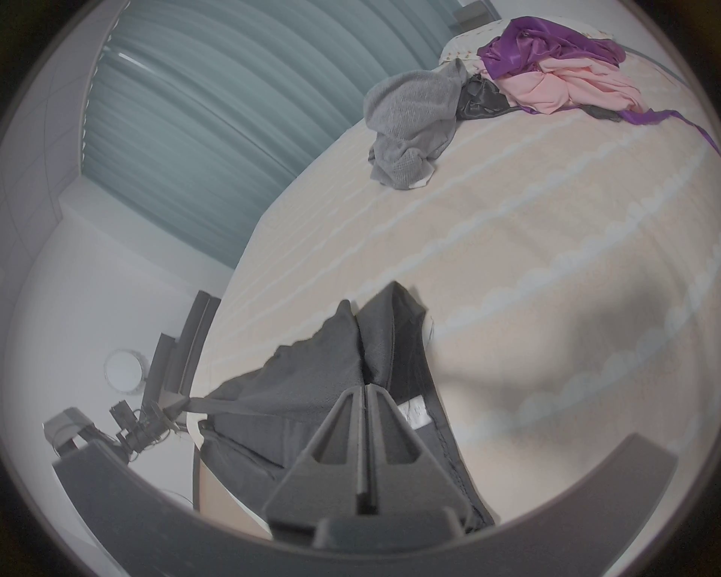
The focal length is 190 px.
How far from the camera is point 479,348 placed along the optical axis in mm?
119

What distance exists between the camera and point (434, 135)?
0.763ft

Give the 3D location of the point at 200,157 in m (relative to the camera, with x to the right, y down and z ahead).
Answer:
(-1.309, -1.067, 1.109)

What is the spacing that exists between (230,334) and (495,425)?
65.2 centimetres

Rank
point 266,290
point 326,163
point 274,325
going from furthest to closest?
point 326,163, point 266,290, point 274,325

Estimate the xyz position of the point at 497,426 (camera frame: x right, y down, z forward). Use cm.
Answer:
(8.3, 8.5, 8.8)

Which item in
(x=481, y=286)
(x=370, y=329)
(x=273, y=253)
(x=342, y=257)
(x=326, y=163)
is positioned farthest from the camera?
(x=326, y=163)

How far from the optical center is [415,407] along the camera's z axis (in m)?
0.125

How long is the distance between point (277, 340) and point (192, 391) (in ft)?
2.647

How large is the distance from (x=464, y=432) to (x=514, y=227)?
16.0 centimetres

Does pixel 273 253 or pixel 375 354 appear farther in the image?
pixel 273 253

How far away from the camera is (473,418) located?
100mm

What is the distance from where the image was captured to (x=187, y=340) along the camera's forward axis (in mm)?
1561

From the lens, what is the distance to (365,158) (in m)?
0.429

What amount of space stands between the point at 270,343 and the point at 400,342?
25.5cm

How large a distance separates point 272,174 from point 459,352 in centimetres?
174.4

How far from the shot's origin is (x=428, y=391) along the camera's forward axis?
12.5 centimetres

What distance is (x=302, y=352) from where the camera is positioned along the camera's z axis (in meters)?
0.215

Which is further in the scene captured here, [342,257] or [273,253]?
[273,253]

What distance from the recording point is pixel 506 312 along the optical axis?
11.5 centimetres

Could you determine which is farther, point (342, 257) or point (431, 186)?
point (342, 257)

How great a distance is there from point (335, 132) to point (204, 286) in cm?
213.6

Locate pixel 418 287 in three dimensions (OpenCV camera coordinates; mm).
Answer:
(53, 0, 173)
